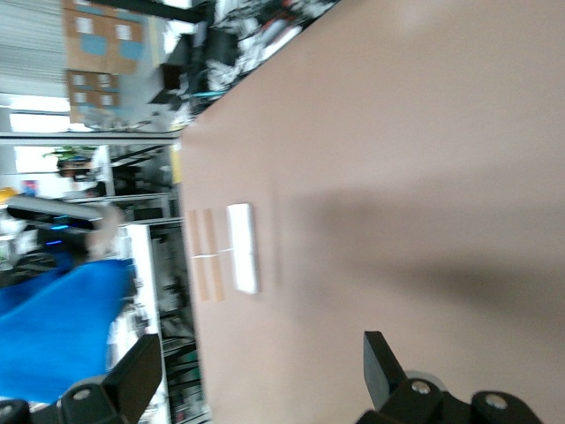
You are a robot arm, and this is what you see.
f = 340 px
greater camera distance (the point at (380, 152), the point at (193, 111)): the point at (193, 111)
straight-line distance the point at (193, 111) to the point at (260, 297): 659 millimeters
the point at (214, 185) depth from viewpoint: 1085 millimeters
